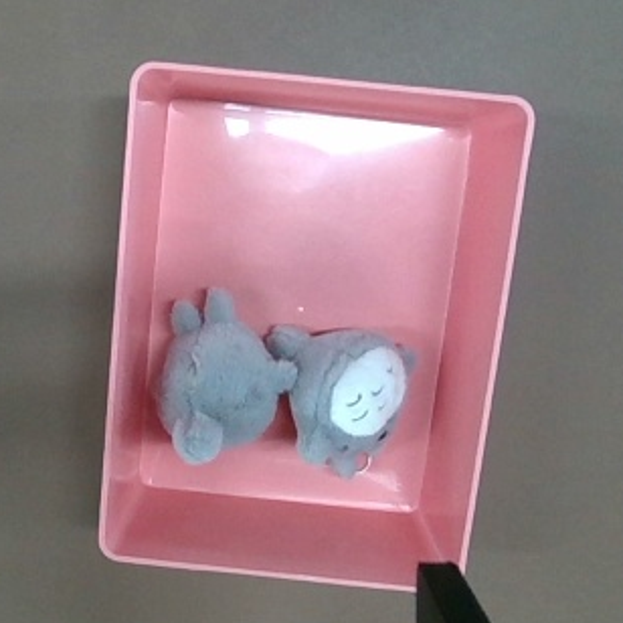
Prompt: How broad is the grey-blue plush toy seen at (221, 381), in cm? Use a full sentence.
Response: In reality, the grey-blue plush toy seen at (221, 381) is 8.9 cm wide.

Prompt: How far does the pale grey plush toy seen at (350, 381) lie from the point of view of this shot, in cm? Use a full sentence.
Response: The pale grey plush toy seen at (350, 381) has a depth from the camera of 52.2 cm.

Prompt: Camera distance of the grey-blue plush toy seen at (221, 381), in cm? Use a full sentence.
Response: In camera coordinates, the grey-blue plush toy seen at (221, 381) has a depth of 52.7 cm.

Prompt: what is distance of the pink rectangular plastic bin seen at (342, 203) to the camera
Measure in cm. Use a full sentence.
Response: The pink rectangular plastic bin seen at (342, 203) has a depth from the camera of 57.1 cm.

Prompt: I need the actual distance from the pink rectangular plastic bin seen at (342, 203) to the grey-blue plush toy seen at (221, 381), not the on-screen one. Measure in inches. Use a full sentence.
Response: The vector from the pink rectangular plastic bin seen at (342, 203) to the grey-blue plush toy seen at (221, 381) has a length of 6.2 in.

